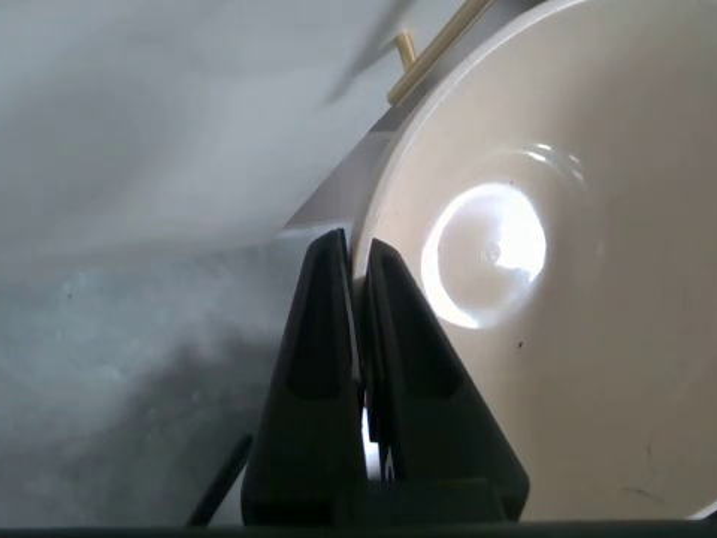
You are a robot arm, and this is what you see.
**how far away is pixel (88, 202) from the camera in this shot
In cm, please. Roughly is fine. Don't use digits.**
Forty-two centimetres.

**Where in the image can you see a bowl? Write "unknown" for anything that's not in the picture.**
(589, 254)

